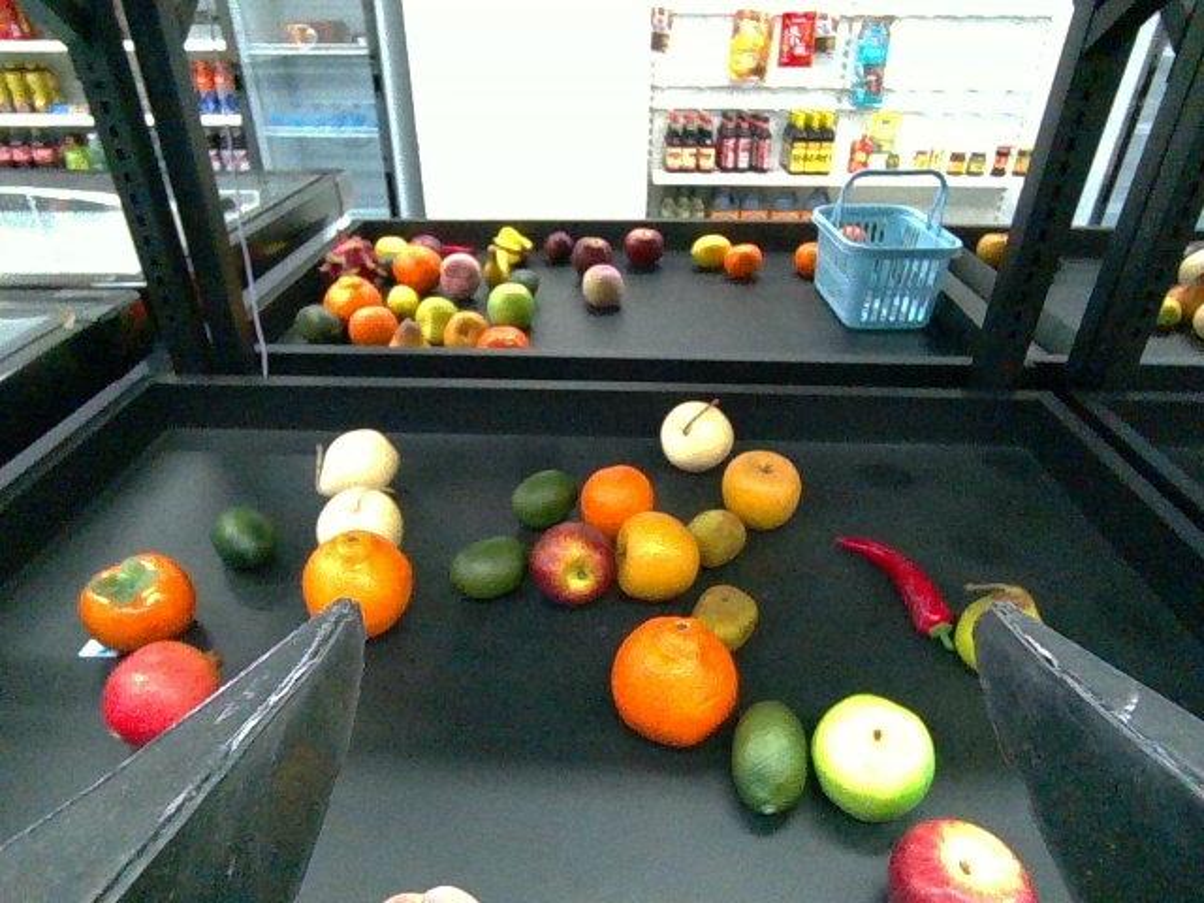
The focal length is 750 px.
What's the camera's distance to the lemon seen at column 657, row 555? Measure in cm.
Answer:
70.3 cm
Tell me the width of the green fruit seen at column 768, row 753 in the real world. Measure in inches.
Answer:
2.2 in
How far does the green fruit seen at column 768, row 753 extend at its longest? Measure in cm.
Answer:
7.9 cm
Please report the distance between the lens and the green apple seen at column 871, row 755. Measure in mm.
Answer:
530 mm
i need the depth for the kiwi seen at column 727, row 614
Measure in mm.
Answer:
660 mm
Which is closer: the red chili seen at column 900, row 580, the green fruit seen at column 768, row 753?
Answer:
the green fruit
